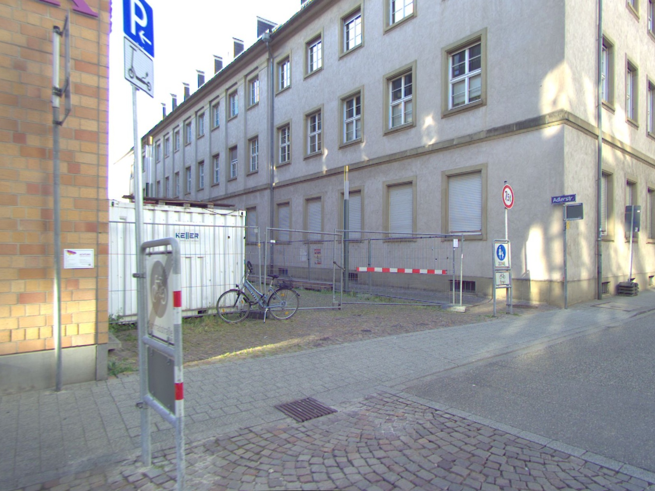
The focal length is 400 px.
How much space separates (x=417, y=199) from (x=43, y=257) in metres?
13.0

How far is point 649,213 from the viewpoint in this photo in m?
18.2

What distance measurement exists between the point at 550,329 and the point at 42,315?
8.37 meters

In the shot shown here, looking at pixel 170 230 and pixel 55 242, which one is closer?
pixel 55 242

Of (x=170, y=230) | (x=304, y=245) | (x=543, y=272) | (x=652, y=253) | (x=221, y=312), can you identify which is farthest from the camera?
(x=652, y=253)

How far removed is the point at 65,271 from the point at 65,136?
4.75 feet

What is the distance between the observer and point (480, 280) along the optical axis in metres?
13.4

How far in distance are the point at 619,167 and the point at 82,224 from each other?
17368 mm

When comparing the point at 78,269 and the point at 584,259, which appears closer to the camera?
the point at 78,269

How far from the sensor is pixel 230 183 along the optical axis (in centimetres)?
2695

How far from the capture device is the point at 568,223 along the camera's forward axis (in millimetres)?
12020

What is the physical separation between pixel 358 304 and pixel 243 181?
16.7 meters

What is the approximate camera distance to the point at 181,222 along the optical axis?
8.34 meters

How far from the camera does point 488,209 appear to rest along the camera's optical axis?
1320 cm

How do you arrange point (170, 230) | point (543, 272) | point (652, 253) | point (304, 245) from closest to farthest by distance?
point (170, 230), point (543, 272), point (304, 245), point (652, 253)

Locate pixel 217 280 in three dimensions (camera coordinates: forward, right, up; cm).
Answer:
(889, -247, -76)

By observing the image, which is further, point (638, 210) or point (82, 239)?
point (638, 210)

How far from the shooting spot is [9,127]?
13.2 feet

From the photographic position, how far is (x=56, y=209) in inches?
168

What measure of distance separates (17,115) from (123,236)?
12.3ft

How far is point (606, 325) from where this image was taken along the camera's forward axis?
8626mm

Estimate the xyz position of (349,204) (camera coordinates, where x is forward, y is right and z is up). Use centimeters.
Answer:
(1847, 98, 178)

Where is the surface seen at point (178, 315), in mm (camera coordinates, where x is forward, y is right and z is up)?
(8330, -3145, -1410)
